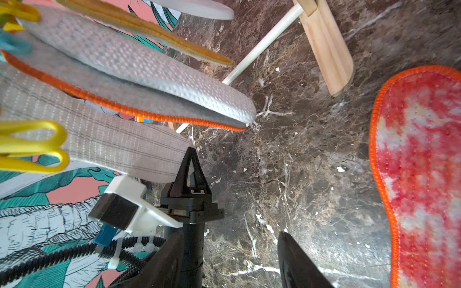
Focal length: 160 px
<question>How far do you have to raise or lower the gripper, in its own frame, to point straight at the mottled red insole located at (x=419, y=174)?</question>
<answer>Up: 0.5cm.</answer>
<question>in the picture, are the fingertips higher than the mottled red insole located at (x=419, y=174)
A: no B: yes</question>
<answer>A: no</answer>
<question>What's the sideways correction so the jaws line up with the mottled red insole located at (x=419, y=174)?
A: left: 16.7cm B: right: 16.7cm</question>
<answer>B: right: 16.7cm</answer>
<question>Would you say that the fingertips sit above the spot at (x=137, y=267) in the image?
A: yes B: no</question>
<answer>A: yes</answer>
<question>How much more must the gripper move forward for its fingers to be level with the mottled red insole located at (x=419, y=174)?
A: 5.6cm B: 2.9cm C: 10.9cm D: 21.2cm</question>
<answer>A: 5.6cm</answer>
